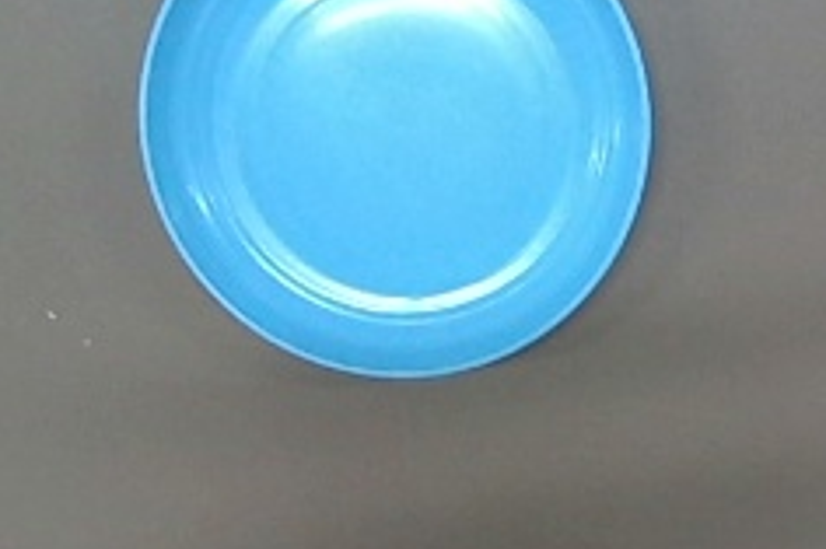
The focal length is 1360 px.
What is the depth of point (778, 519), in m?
0.59
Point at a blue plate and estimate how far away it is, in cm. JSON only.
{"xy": [400, 120], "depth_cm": 54.3}
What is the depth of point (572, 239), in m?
0.55
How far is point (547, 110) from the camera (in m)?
0.54
